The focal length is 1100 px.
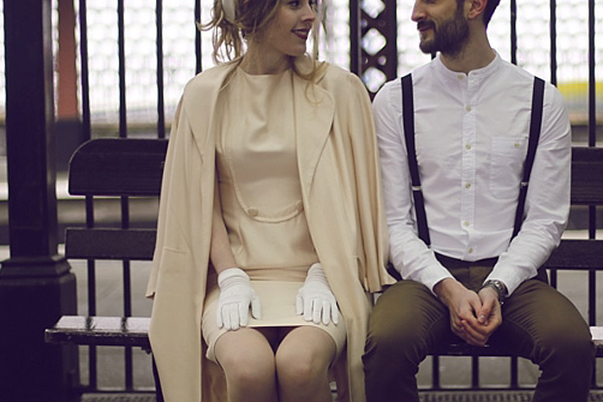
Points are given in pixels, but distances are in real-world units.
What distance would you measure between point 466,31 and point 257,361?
117 cm

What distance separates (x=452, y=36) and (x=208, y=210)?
88cm

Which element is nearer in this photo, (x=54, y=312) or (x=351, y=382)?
(x=351, y=382)

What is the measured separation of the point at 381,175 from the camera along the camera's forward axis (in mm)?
3249

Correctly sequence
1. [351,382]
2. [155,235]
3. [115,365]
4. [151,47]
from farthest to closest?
[151,47]
[115,365]
[155,235]
[351,382]

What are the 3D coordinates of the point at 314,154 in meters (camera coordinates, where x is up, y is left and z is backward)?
(0.13, -0.04, -3.13)

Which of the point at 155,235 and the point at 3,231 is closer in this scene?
the point at 155,235

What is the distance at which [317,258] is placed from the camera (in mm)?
3187

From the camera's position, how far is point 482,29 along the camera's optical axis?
131 inches

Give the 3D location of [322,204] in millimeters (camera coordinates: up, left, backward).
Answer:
(-10, -60, -3126)

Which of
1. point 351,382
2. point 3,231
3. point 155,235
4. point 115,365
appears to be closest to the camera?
point 351,382

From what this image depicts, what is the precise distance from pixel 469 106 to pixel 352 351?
81 centimetres

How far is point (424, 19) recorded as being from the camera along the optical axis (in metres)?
3.27

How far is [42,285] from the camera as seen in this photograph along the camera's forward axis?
398cm

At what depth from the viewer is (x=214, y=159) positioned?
316 centimetres

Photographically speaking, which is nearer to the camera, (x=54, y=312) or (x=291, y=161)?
(x=291, y=161)

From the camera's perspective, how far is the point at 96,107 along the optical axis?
1697 centimetres

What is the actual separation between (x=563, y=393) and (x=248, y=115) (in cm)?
119

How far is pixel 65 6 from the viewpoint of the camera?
16083 mm

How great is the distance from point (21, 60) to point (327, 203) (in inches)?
57.5

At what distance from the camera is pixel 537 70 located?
1209 centimetres

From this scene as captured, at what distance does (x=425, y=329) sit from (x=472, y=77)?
31.2 inches

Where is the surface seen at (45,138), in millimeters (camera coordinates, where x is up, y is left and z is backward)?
(222, 914, -4039)
